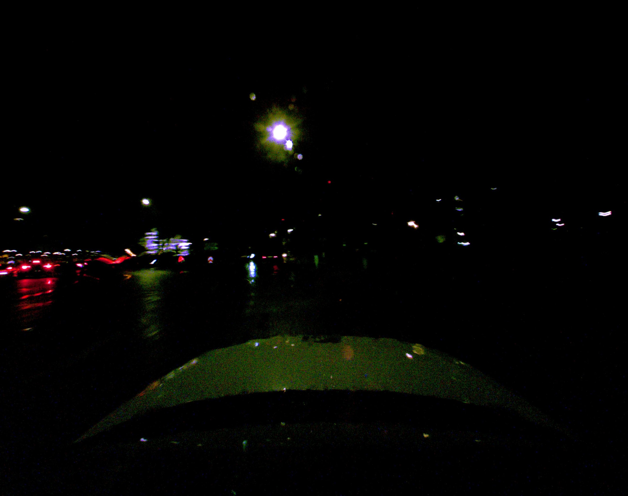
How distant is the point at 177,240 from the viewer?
3253 centimetres

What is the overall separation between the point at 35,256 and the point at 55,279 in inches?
1156

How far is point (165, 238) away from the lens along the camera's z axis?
3174cm

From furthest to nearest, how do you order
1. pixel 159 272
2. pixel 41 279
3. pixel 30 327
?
pixel 159 272, pixel 41 279, pixel 30 327

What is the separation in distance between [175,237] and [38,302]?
85.3 feet

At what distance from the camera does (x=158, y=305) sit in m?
6.99

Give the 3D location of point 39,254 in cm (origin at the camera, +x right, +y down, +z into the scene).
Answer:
(-4693, 139, 3956)

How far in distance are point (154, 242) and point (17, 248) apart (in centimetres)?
2769

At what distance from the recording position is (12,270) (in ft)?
79.2

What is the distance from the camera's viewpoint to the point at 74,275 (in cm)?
2261

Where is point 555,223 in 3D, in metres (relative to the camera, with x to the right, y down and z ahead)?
(18.70, -1.79, 18.55)

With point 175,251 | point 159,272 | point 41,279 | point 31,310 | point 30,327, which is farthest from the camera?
point 159,272

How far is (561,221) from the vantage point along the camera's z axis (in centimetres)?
1835

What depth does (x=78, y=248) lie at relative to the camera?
43201 millimetres

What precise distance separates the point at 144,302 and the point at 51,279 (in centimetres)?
2271

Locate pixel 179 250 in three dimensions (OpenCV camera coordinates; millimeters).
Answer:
(-19335, 495, 32631)

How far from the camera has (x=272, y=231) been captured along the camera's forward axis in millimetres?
27482

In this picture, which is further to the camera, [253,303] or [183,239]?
[183,239]

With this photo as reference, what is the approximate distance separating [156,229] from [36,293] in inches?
902

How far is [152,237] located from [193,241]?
7.57 metres

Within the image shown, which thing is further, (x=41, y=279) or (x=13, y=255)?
(x=13, y=255)

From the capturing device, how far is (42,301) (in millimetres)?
8453

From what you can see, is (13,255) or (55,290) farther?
(13,255)
